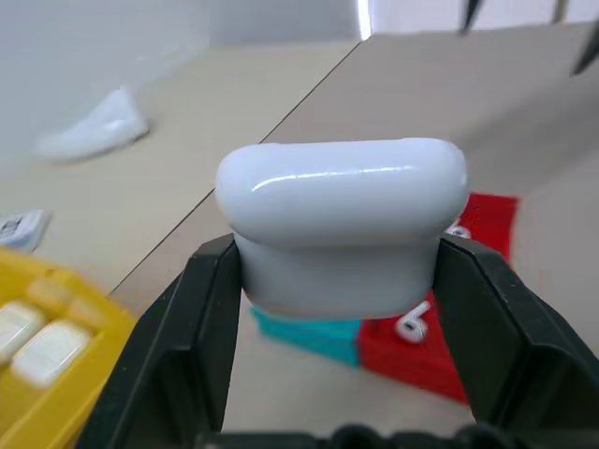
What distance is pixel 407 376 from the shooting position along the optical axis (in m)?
0.194

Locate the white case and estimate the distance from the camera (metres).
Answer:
(341,225), 0.075 metres

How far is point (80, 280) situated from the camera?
0.218m

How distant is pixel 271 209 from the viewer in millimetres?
73

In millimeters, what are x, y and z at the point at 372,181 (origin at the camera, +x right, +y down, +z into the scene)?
(14, -9, 72)

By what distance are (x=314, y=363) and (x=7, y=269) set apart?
0.214 m

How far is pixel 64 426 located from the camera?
197mm

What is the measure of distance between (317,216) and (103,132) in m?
0.547

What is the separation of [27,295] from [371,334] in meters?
0.236

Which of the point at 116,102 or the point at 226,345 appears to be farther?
the point at 116,102

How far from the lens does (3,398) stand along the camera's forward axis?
0.750ft

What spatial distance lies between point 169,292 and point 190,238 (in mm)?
275

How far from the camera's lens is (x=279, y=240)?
0.077m

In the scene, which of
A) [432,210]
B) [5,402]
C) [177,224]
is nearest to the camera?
[432,210]

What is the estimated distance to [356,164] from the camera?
2.89 inches

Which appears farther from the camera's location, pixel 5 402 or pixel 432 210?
pixel 5 402

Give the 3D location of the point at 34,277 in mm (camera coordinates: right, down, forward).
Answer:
(-164, 31, 224)

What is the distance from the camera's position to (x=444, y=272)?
89 millimetres
